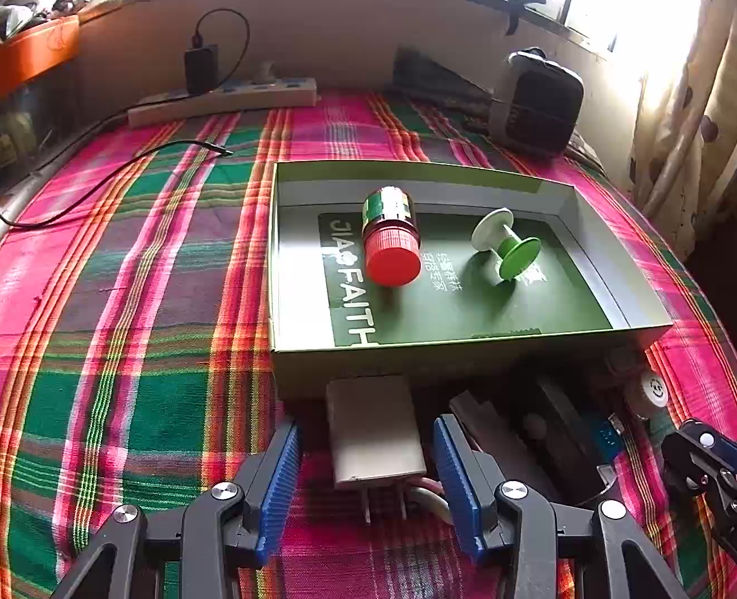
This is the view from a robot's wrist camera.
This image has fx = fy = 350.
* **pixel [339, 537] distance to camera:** 4.1 inches
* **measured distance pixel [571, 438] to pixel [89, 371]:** 8.9 inches
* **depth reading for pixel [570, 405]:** 5.0 inches
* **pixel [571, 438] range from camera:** 4.5 inches
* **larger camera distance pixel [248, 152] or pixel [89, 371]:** Pixel [248, 152]
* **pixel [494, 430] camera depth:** 5.2 inches
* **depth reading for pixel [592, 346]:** 5.9 inches
